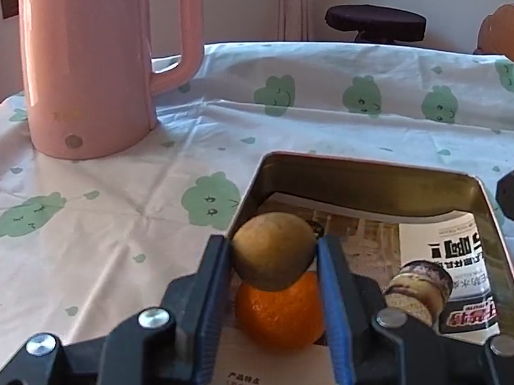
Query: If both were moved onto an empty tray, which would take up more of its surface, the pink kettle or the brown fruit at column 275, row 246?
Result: the pink kettle
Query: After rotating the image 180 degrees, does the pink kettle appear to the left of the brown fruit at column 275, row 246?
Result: no
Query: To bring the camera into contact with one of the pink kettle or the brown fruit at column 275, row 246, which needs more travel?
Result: the pink kettle
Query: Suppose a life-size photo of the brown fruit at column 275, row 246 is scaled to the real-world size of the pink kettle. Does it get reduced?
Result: no
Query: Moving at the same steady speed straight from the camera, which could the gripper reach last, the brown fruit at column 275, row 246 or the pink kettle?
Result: the pink kettle
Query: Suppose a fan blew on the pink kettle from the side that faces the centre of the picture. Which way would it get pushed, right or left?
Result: left
